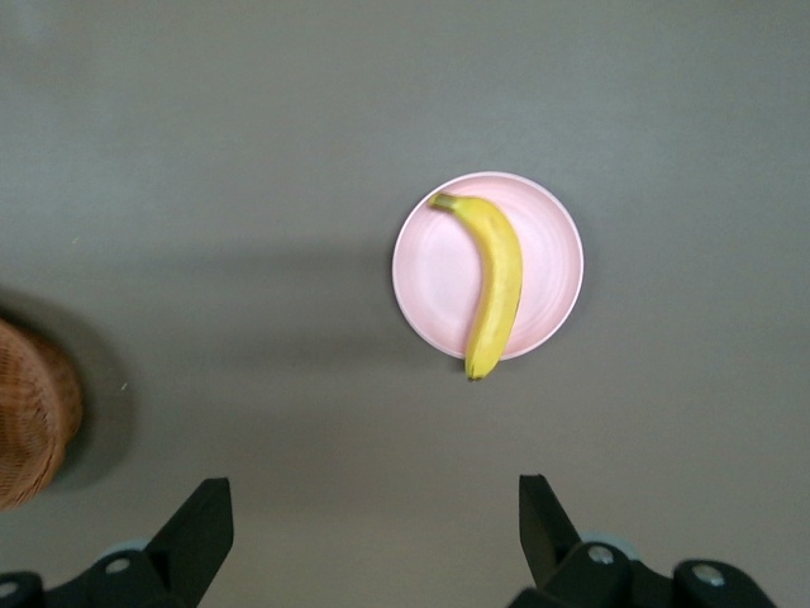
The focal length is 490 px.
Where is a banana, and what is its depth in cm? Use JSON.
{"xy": [479, 215], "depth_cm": 48.7}
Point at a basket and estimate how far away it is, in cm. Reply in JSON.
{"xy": [46, 376], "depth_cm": 52.5}
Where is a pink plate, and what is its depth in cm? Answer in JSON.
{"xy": [437, 266], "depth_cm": 53.0}
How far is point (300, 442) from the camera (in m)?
0.591
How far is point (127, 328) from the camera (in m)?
0.579
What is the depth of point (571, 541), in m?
0.113
